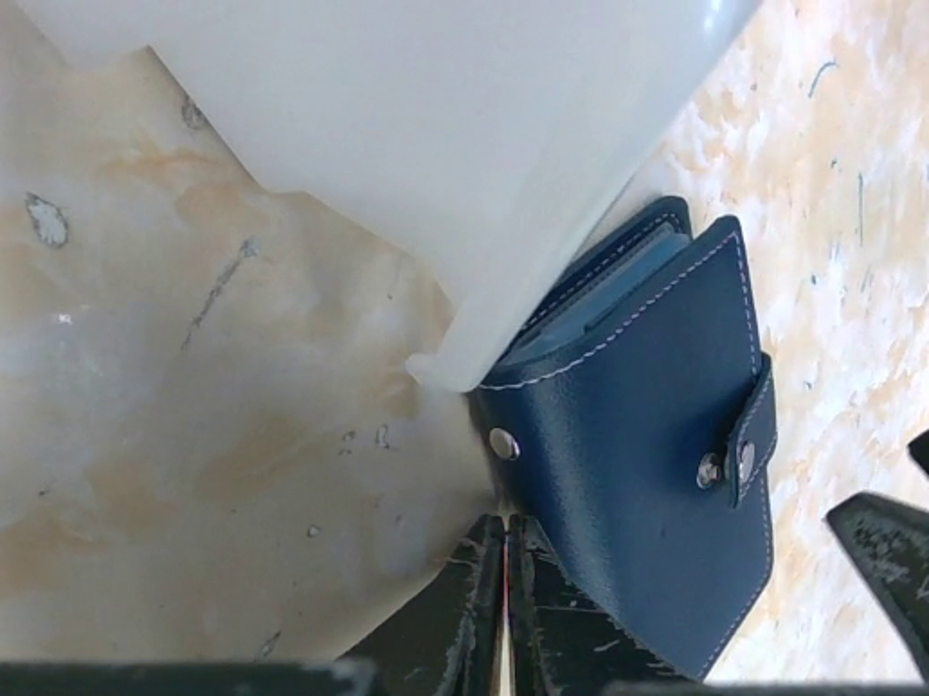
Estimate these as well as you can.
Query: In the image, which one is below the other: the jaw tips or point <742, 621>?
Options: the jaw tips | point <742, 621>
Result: point <742, 621>
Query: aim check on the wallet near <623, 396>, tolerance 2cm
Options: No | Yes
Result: No
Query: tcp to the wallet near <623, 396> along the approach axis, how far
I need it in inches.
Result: 0.7in
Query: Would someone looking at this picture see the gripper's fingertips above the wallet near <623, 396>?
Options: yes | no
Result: no
